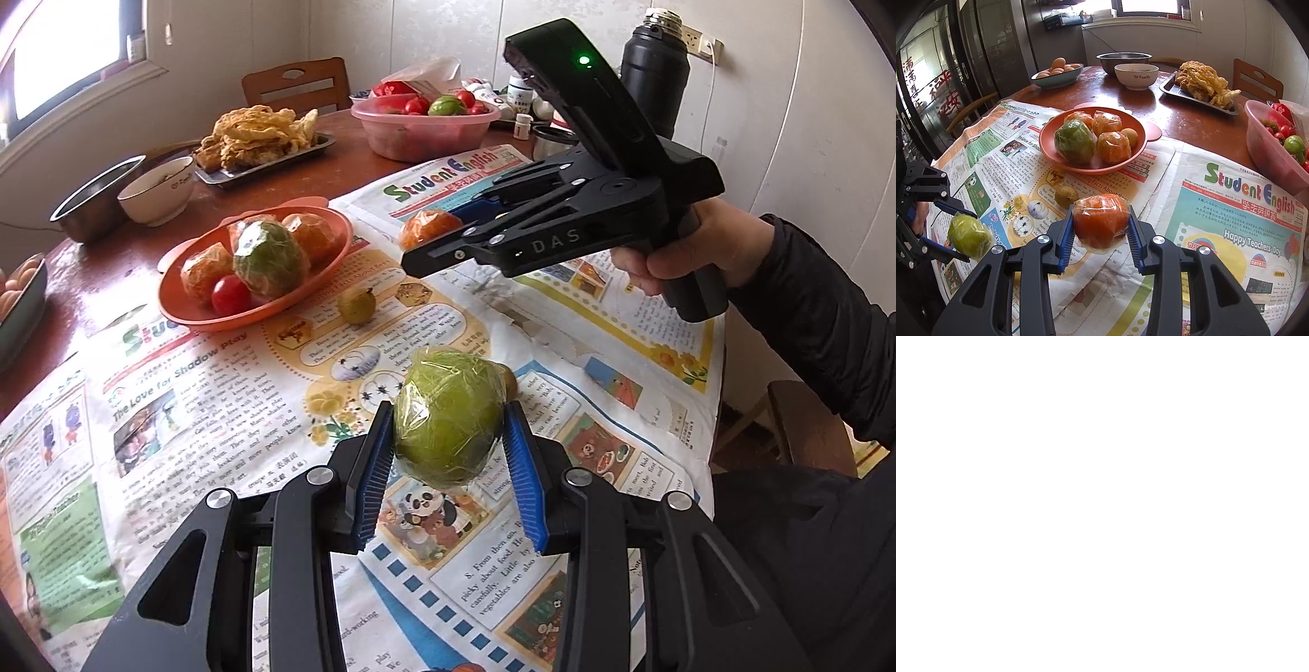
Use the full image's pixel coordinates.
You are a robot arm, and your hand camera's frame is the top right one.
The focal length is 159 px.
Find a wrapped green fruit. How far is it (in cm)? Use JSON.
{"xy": [1074, 142], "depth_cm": 16.3}
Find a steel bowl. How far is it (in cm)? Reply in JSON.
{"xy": [1123, 59], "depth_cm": 37.5}
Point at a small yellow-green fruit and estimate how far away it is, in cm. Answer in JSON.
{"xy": [1066, 196], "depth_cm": 15.2}
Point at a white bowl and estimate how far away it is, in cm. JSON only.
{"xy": [1136, 76], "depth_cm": 31.0}
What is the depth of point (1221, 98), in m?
0.25
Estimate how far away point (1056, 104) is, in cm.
35.0
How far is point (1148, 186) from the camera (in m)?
0.17
